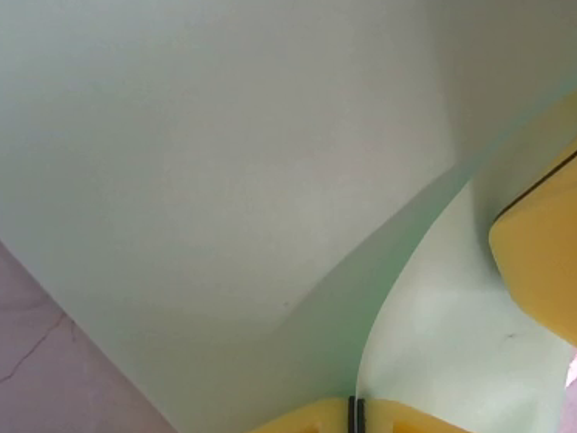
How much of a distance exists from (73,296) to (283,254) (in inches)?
1.09

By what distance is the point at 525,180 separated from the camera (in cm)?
9.5

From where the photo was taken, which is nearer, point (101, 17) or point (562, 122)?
point (101, 17)

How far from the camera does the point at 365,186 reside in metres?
0.088

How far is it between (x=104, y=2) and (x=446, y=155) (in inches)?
2.03

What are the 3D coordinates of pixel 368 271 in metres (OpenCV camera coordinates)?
(0.012, 0.008, 0.091)

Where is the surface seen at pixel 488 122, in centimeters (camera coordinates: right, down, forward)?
(3.1, -1.5, 9.2)

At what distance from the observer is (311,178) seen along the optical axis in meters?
0.086

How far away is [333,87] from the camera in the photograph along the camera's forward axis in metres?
0.084

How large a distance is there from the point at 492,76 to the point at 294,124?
33mm

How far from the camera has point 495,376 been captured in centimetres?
10.0

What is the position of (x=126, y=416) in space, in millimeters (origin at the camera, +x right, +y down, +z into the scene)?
(-22, 27, 85)

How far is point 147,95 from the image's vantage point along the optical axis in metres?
0.077

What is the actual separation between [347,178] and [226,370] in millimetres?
32

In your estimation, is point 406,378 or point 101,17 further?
point 406,378

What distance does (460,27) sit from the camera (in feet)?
0.288

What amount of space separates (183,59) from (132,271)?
0.092 feet

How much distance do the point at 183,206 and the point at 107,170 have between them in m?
0.010

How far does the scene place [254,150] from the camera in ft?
0.271

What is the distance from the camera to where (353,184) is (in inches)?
3.45
